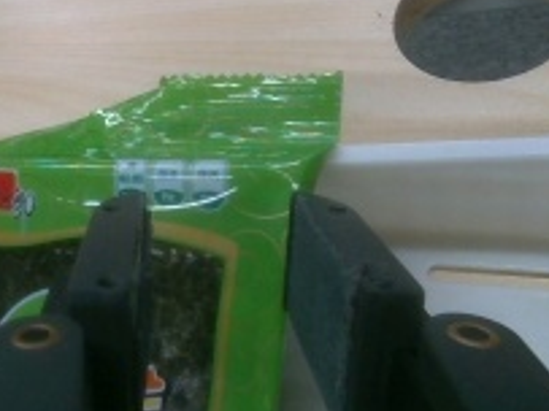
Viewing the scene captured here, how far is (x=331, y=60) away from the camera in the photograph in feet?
0.636

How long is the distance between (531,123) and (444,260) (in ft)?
0.142

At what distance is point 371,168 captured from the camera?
15.2 cm

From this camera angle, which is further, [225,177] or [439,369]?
[225,177]

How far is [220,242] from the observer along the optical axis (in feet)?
0.411

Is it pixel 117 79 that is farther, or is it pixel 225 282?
pixel 117 79

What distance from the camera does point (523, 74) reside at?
174 mm

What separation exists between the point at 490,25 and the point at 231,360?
0.125 meters

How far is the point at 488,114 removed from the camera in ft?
0.563

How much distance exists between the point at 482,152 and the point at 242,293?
0.215 feet

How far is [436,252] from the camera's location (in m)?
0.163

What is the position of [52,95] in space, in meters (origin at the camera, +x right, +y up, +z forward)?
(-0.092, 0.046, 0.233)

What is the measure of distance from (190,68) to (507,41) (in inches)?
3.96

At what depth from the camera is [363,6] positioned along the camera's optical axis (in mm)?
197

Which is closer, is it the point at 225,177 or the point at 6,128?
the point at 225,177

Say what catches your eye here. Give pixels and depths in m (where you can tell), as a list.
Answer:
- green seaweed snack packet (28, 217)
- white tray (542, 163): 0.143 m
- round grey cable grommet (488, 14)

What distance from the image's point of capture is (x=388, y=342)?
0.243 ft

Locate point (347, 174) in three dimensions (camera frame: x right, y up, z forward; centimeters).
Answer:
(1.7, 0.8, 15.2)
